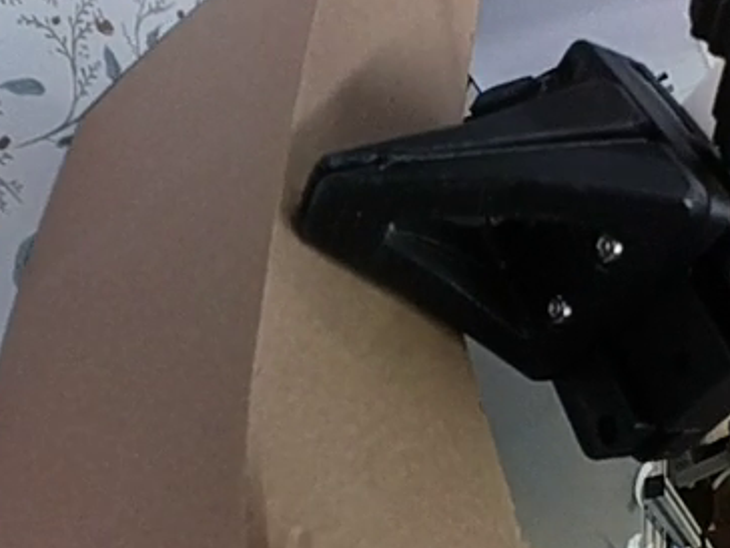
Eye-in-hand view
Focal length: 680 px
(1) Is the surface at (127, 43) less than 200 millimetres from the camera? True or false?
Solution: False.
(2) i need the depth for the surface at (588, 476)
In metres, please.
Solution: 0.624 metres.
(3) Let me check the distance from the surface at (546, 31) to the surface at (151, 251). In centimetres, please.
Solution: 62.9 centimetres.
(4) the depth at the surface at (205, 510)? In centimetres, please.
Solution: 11.0 centimetres.
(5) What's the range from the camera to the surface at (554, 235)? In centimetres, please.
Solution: 15.0 centimetres.
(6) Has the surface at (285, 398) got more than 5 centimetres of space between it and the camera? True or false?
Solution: True.
